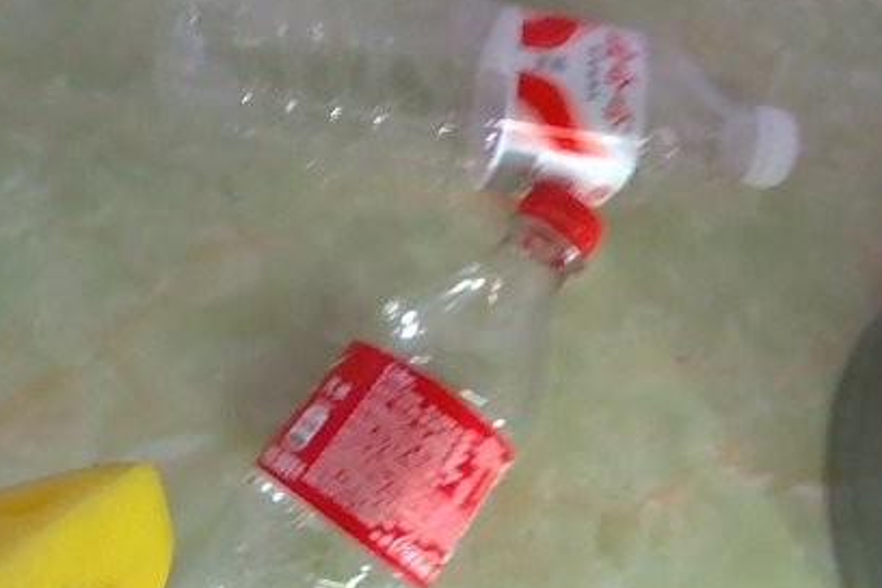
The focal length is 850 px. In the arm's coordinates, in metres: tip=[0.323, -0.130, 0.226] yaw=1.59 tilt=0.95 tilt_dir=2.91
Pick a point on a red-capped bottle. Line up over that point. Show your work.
Red-capped bottle: pixel (383, 463)
Going straight down, the gripper lands at: (395, 506)
Error right in the image ≈ -0.004 m
Error up in the image ≈ 0.011 m
Image right, in the arm's axes = (cos(yaw), sin(yaw)) = (cos(1.59), sin(1.59)) = (-0.019, 1.000)
Image up, in the arm's axes = (-sin(yaw), cos(yaw)) = (-1.000, -0.019)
Move = error right * image right + error up * image up = -0.004 * (-0.019, 1.000) + 0.011 * (-1.000, -0.019) = (-0.011, -0.004) m
Goal = tip + move = (0.323, -0.130) + (-0.011, -0.004) = (0.312, -0.134) m
Distance to move = sqrt((-0.011)^2 + (-0.004)^2) = 0.012 m
Already lined up (within 0.02 m)? 0.012 < 0.02, so yes
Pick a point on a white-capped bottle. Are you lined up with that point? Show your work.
White-capped bottle: pixel (457, 83)
Going straight down, the gripper lands at: (395, 506)
Error right in the image ≈ 0.017 m
Error up in the image ≈ 0.162 m
Image right, in the arm's axes = (cos(yaw), sin(yaw)) = (cos(1.59), sin(1.59)) = (-0.019, 1.000)
Image up, in the arm's axes = (-sin(yaw), cos(yaw)) = (-1.000, -0.019)
Move = error right * image right + error up * image up = 0.017 * (-0.019, 1.000) + 0.162 * (-1.000, -0.019) = (-0.162, 0.014) m
Goal = tip + move = (0.323, -0.130) + (-0.162, 0.014) = (0.161, -0.116) m
Distance to move = sqrt((-0.162)^2 + 0.014^2) = 0.163 m
Lined up (within 0.02 m)? 0.163 >= 0.02, so no
